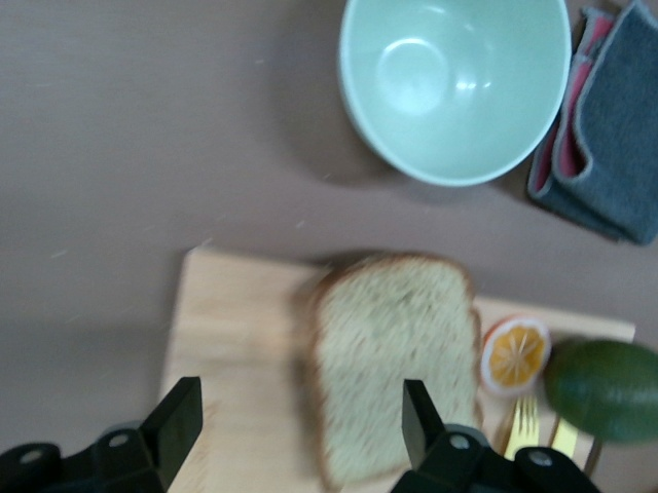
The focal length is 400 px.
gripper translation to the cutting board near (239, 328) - Left: 42 mm, then up: 6 mm, then forward: 67 mm
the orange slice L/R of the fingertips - Right
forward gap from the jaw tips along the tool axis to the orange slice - 107 mm
